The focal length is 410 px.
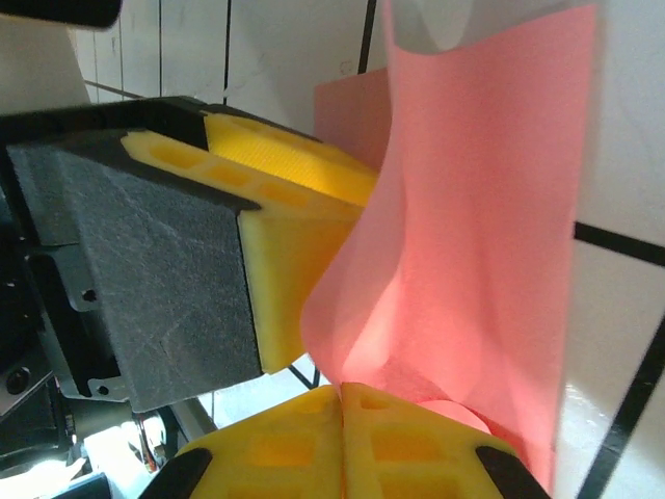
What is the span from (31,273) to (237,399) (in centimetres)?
18.3

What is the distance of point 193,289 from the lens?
7.7 cm

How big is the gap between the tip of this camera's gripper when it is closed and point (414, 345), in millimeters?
43

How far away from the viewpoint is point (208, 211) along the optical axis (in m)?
0.070

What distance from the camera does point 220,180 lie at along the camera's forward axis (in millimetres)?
82

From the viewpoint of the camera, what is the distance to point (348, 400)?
7.9 cm

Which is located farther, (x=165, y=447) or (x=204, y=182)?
(x=165, y=447)

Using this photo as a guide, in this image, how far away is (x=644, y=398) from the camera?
8.5 centimetres

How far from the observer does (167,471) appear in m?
0.060

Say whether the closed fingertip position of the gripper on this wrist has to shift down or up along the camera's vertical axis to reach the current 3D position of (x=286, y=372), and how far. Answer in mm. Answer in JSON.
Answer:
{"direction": "down", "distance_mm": 23}

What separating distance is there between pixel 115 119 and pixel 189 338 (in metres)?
0.069

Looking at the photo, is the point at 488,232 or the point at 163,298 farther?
the point at 488,232

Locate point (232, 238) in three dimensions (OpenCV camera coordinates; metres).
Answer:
(-0.017, -0.003, 0.072)

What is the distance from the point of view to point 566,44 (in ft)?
0.287

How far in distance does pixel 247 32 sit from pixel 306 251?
15.0cm

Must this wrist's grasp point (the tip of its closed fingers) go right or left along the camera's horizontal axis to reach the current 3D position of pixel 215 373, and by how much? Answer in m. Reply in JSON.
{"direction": "left", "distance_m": 0.026}

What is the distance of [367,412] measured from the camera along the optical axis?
0.075 metres

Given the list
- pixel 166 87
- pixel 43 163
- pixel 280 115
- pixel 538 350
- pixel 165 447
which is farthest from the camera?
pixel 165 447

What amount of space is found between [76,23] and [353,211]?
86 millimetres

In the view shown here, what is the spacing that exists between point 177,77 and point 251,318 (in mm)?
232

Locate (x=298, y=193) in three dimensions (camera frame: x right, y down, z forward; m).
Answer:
(-0.007, -0.013, 0.088)

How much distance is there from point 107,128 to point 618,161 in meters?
0.122

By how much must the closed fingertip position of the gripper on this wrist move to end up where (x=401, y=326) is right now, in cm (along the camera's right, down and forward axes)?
(2.0, -1.1, 3.7)

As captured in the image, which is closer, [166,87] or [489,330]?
[489,330]

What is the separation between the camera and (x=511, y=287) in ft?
0.341

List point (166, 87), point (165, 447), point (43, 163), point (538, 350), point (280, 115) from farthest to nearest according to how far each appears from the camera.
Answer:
point (165, 447)
point (166, 87)
point (280, 115)
point (538, 350)
point (43, 163)

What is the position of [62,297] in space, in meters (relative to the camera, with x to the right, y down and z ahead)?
(-0.061, 0.010, 0.093)
